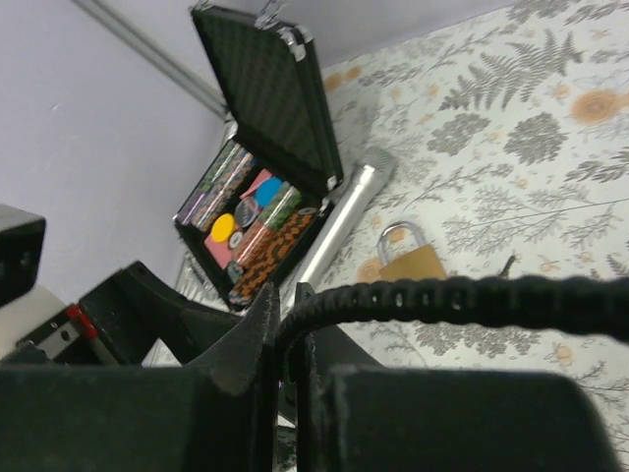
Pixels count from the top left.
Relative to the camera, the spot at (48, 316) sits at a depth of 205 mm.
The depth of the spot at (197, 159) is 883 mm.
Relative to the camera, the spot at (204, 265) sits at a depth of 660 mm.
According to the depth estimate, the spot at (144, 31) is 756 mm from the camera.
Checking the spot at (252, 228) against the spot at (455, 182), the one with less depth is the spot at (455, 182).
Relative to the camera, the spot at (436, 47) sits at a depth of 606 mm.
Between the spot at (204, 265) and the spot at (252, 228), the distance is 109 mm.
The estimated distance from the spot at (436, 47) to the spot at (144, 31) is 514 mm.
